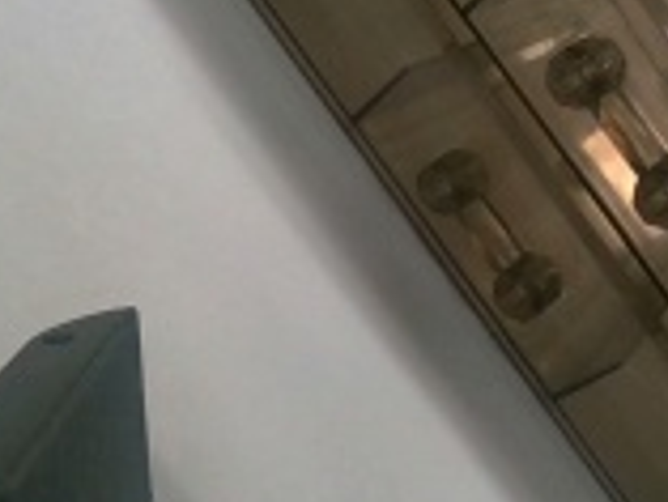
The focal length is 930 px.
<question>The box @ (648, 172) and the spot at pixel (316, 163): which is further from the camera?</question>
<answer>spot at pixel (316, 163)</answer>
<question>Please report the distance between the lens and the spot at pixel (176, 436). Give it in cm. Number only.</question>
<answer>14.0</answer>
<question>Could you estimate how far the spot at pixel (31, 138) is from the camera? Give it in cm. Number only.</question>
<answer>15.1</answer>
